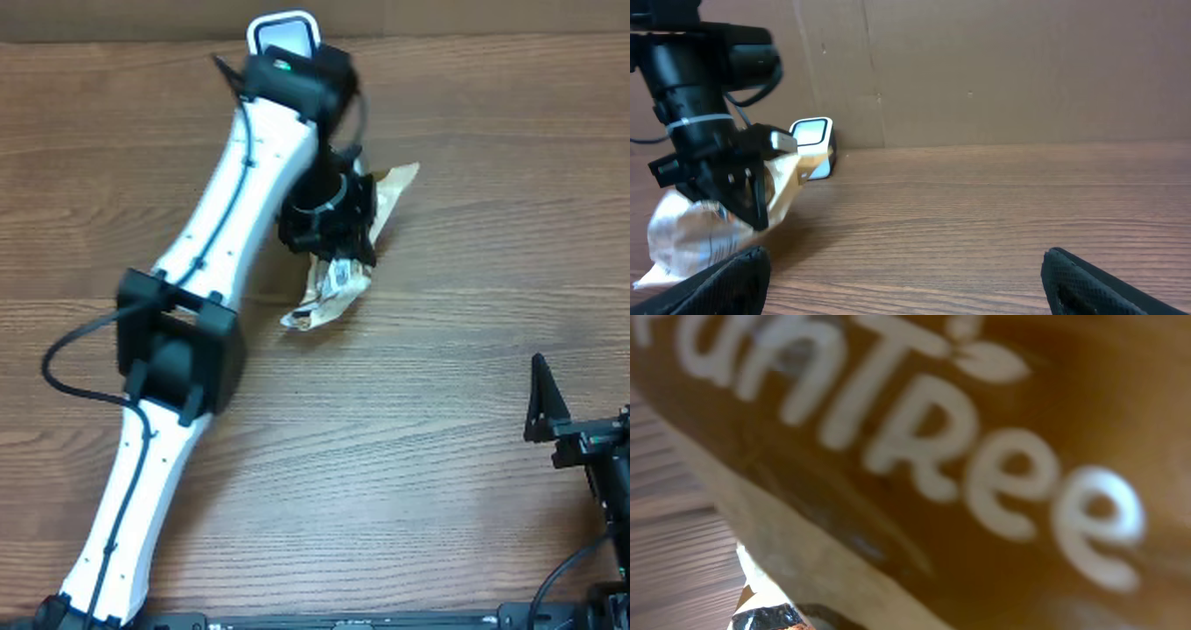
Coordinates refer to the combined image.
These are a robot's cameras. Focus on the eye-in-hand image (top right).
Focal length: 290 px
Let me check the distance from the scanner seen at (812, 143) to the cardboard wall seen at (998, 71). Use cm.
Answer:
Estimated: 37.9 centimetres.
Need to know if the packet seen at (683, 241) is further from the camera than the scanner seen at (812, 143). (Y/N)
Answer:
N
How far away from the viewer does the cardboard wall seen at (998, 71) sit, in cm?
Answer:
I'd estimate 54.0 centimetres.
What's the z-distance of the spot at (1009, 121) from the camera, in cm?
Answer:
I'd say 57.8 centimetres.
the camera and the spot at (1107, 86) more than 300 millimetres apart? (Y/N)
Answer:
Y
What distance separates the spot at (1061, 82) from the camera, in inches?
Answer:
Around 20.9 inches.
